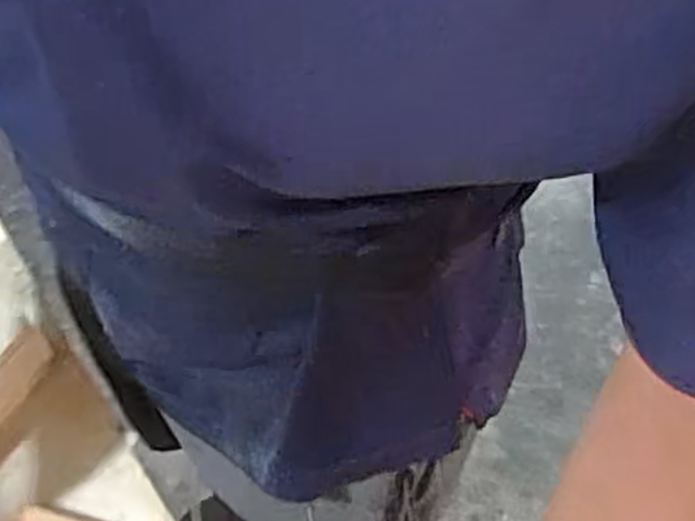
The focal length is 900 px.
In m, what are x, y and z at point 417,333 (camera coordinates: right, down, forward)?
(0.035, 0.037, 0.447)

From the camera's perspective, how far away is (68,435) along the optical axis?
55.4cm

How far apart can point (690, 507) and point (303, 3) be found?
0.736ft

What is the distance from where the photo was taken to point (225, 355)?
48.3 cm

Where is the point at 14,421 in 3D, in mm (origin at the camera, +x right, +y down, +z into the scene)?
(-207, 101, 556)

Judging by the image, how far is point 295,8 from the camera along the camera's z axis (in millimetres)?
251

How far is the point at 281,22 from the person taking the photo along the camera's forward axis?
0.839 ft

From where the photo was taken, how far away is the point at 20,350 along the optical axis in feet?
1.756

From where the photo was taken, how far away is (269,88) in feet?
0.907

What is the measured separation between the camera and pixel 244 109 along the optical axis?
0.939 ft

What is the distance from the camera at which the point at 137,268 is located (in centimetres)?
45.8

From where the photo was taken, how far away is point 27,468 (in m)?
0.544

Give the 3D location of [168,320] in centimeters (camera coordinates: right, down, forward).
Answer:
(-9.6, 3.3, 48.2)
